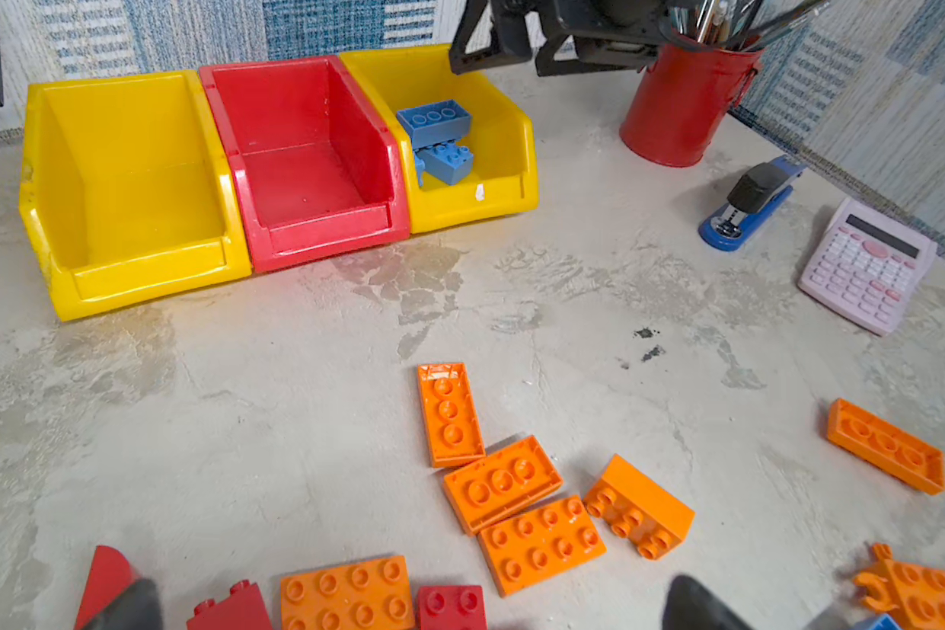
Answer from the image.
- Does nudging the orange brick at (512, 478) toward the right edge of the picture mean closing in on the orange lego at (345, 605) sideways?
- No
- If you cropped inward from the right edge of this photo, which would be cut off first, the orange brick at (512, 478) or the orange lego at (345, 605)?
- The orange brick
